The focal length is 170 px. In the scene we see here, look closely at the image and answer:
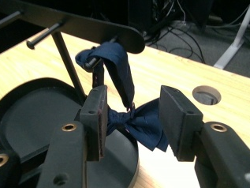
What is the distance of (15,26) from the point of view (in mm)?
729

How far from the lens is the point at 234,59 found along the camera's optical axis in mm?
1361

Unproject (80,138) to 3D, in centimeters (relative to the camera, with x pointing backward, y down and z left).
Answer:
(-6.4, 1.7, 1.7)

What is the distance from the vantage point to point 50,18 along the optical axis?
174mm

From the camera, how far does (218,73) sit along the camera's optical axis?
358 mm

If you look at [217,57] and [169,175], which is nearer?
[169,175]

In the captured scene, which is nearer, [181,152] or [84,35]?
[181,152]

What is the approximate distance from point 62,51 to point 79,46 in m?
0.280

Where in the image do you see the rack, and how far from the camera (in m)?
(71, 23), 0.162 m

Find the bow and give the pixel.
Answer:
[138, 122]

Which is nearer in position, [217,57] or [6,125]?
[6,125]

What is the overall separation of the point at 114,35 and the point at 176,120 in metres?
0.091

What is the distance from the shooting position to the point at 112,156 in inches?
10.09

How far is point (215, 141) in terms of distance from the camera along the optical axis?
0.063 metres

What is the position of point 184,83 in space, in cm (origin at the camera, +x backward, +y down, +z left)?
(-34.7, -2.1, -12.0)

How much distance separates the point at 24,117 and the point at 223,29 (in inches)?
73.78

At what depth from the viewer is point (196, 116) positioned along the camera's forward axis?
0.075 m

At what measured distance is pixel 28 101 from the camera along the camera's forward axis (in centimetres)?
35.1

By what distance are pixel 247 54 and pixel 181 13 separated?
2.371ft
